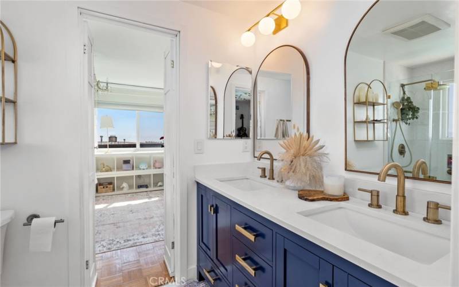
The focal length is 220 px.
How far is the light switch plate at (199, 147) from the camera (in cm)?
193.3
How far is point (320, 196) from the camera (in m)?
1.227
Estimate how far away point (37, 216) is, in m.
1.413
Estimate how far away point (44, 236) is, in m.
1.357
